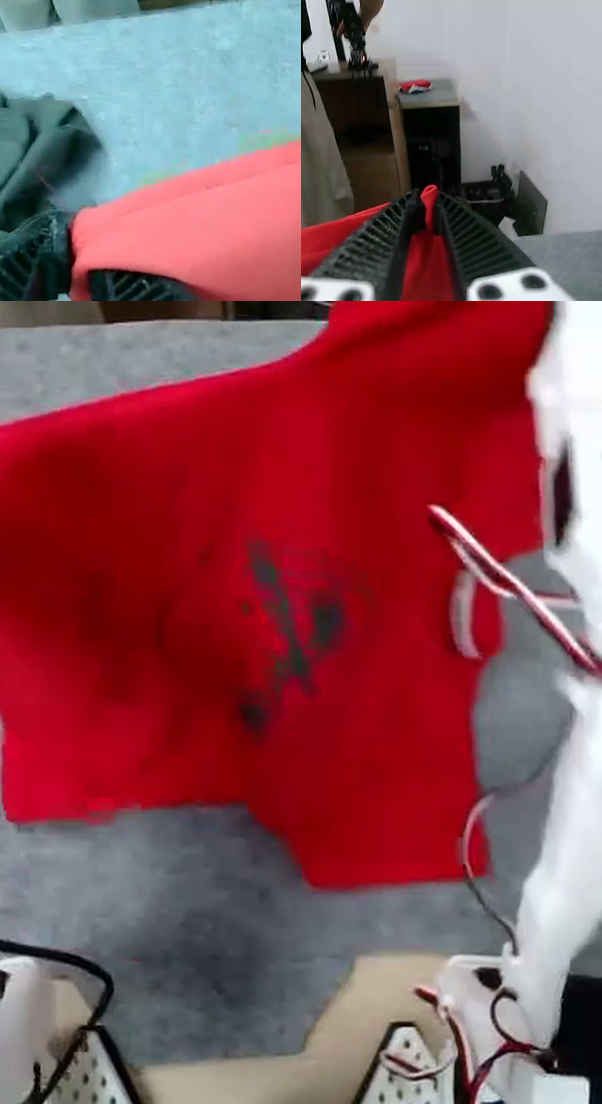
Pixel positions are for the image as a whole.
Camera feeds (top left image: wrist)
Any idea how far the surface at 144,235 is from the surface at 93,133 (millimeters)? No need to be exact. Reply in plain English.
approx 296 millimeters

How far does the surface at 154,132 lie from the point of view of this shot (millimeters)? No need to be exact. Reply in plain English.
I'd say 403 millimeters.

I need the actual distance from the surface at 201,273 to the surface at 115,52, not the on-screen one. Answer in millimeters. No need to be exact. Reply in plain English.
It's about 361 millimeters.

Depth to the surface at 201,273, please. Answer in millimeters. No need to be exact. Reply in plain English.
The surface at 201,273 sits about 116 millimeters away.

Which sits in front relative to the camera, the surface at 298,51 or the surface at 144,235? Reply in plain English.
The surface at 144,235 is the nearer one.

